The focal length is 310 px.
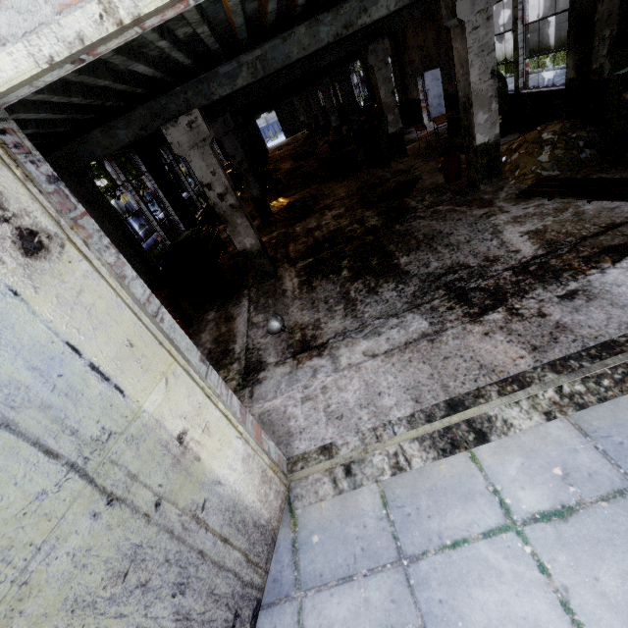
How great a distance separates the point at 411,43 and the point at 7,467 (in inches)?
761

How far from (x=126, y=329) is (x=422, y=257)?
18.3ft

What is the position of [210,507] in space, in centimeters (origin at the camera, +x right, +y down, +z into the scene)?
(-81, 152, 246)

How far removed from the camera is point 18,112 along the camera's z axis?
13.1 ft

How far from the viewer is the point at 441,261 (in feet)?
19.5

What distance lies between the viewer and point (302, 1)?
199 inches

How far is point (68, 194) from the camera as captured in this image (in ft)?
6.68

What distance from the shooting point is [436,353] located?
4266mm

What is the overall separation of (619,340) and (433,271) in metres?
2.82

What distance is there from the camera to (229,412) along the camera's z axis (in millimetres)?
2855

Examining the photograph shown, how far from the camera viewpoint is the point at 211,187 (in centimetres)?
688

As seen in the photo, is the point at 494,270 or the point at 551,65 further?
the point at 551,65

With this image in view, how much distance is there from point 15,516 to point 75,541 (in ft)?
1.11

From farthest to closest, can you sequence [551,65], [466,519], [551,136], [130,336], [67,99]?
[551,65]
[551,136]
[67,99]
[466,519]
[130,336]

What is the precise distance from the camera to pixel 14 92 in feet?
5.53

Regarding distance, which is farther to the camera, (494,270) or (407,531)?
(494,270)

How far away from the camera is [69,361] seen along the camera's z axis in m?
1.74

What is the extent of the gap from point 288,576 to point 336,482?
93cm

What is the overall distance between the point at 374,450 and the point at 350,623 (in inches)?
56.0

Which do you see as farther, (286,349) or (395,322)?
(286,349)

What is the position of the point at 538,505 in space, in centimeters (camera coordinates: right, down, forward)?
(192, 164, 269)

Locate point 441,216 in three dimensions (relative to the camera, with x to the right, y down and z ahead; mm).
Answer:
(2996, -2302, 7402)

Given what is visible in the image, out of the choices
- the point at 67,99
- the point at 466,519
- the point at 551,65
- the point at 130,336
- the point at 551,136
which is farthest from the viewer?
the point at 551,65
